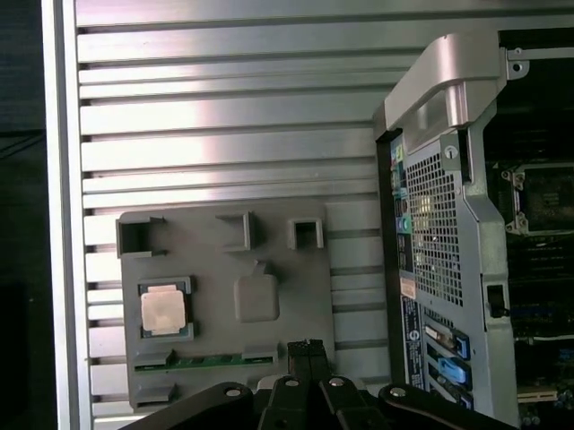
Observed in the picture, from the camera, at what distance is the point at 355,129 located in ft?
1.28

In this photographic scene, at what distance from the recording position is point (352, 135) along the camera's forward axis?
38.9 centimetres

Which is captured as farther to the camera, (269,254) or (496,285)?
(269,254)

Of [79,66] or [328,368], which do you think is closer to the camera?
[328,368]

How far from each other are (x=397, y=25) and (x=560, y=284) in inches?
12.90

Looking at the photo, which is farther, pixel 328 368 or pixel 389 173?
pixel 389 173

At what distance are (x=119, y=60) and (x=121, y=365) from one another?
33.1cm

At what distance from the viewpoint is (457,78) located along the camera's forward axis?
0.720 ft

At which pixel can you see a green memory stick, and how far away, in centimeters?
[201, 361], 35.9 centimeters

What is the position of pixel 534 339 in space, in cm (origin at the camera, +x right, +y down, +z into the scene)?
(21.3, 10.4, 30.1)

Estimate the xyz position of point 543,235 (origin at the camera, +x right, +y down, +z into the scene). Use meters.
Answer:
(0.268, 0.017, 0.366)

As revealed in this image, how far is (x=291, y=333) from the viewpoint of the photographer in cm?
37.5

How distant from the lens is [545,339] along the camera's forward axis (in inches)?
11.61

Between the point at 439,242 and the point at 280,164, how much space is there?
186 millimetres

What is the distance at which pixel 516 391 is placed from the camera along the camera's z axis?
0.21 m

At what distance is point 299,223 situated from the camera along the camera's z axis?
345 mm

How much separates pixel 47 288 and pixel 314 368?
53.79 inches

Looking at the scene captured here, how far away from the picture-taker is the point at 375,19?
15.48 inches
